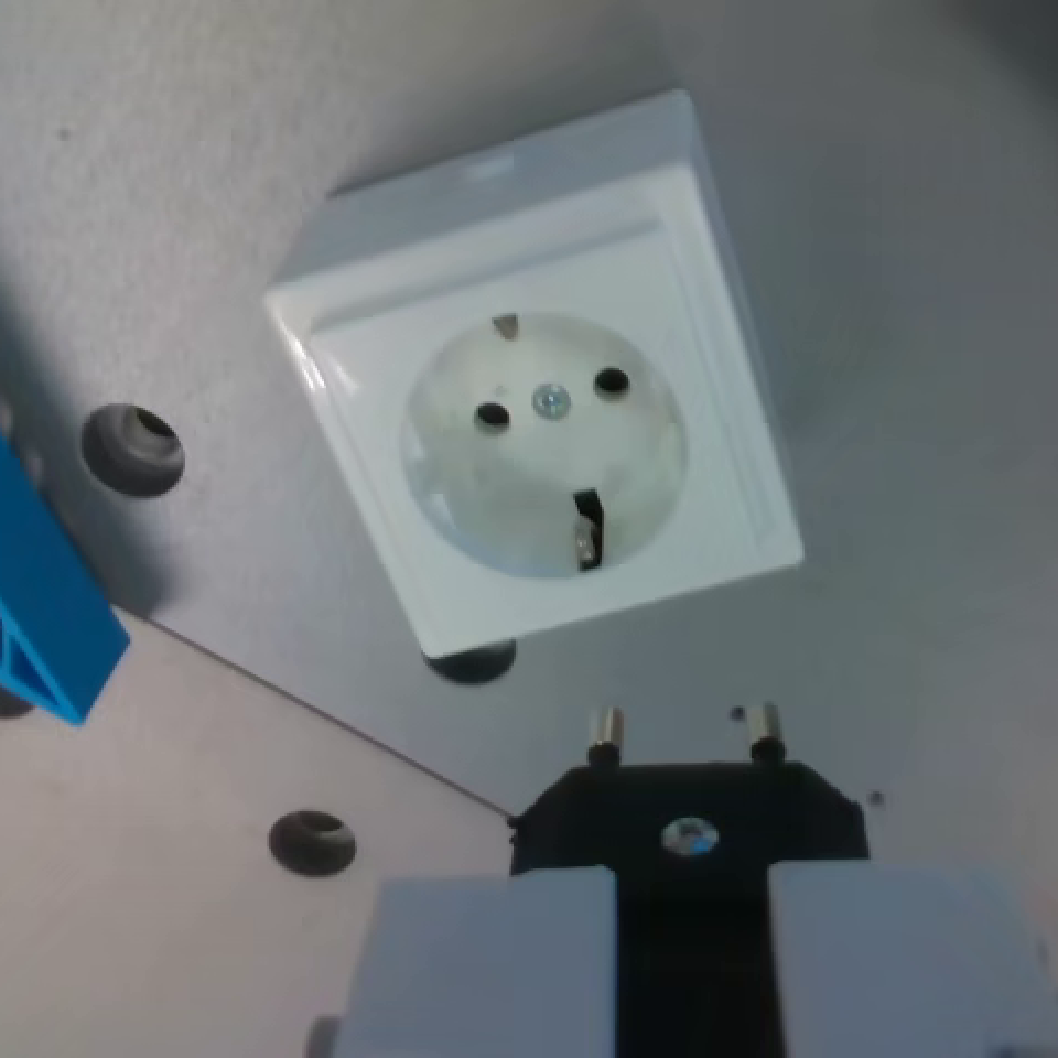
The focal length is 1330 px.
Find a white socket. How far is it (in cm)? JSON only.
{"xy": [514, 329], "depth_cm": 17.9}
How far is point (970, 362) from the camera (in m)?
0.23
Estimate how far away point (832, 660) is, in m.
0.26
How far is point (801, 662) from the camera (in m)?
0.26
